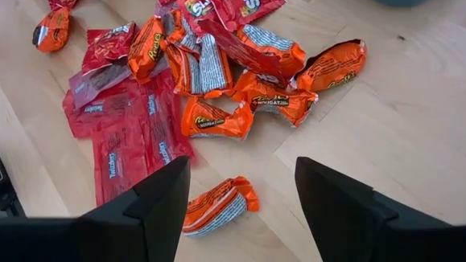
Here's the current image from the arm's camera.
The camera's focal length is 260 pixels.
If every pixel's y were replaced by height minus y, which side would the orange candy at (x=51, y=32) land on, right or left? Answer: left
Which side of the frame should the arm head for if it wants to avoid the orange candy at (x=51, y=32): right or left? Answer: right
